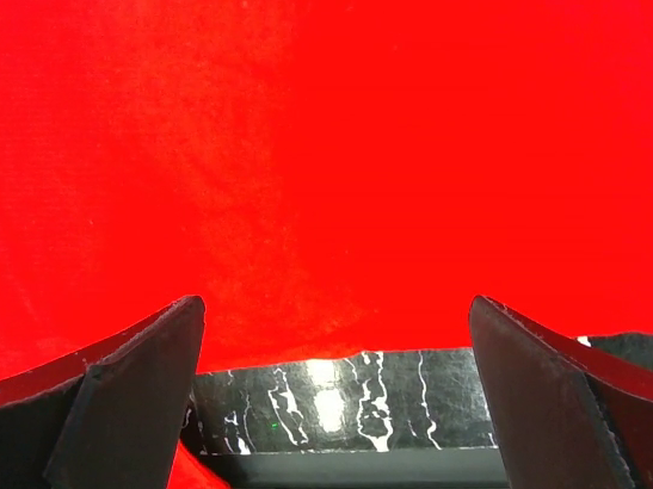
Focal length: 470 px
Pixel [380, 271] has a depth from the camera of 29.5 cm.
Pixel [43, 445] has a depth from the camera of 7.1 cm.
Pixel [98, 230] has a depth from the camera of 35.6 cm.
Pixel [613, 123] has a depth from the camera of 24.6 cm.
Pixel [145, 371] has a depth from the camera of 10.7 cm.
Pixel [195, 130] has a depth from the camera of 32.0 cm.
